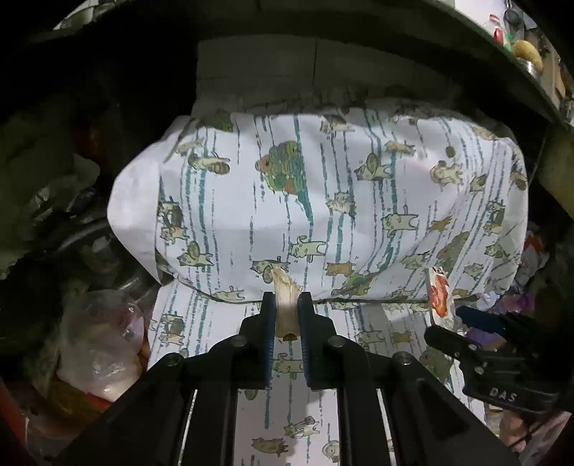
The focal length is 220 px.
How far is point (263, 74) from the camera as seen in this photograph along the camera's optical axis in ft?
1.333

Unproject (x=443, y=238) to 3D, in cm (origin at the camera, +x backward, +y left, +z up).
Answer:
(-24.0, -20.8, 0.4)

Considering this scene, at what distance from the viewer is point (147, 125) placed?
0.285m

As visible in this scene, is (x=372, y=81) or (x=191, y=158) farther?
(x=372, y=81)

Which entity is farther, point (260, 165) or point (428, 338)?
point (260, 165)

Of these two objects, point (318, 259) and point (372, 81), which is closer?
point (318, 259)

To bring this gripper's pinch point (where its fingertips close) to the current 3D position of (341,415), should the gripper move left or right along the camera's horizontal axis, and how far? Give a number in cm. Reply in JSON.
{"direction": "right", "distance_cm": 1.7}

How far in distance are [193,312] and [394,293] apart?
32.4 cm

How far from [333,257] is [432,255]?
0.470 feet

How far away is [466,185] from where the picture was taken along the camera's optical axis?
0.191 m

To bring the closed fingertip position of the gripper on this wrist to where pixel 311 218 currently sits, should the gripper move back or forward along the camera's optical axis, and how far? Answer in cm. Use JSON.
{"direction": "forward", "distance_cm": 15.0}

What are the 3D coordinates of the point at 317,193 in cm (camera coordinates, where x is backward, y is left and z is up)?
(-29.2, -4.1, 6.6)

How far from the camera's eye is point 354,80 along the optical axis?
1.320 feet

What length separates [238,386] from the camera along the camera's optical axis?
0.211 ft

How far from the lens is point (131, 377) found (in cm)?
28.6

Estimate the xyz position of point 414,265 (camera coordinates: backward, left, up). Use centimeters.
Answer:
(-27.3, -17.9, -3.3)

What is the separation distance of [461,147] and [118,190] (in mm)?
435

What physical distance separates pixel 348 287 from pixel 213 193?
21.3 cm

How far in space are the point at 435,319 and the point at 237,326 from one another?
0.898 feet

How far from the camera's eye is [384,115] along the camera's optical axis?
9.48 inches

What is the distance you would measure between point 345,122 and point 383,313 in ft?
1.037

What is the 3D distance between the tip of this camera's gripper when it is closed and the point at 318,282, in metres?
0.190

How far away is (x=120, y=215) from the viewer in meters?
0.218

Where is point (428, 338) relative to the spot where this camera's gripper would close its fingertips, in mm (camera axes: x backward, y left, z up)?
(-12, -118, -46)

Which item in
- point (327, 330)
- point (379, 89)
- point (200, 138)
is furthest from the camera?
point (379, 89)

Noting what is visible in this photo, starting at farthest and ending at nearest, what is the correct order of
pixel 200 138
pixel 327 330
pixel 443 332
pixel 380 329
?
pixel 380 329, pixel 200 138, pixel 443 332, pixel 327 330

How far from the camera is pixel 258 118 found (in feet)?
0.871
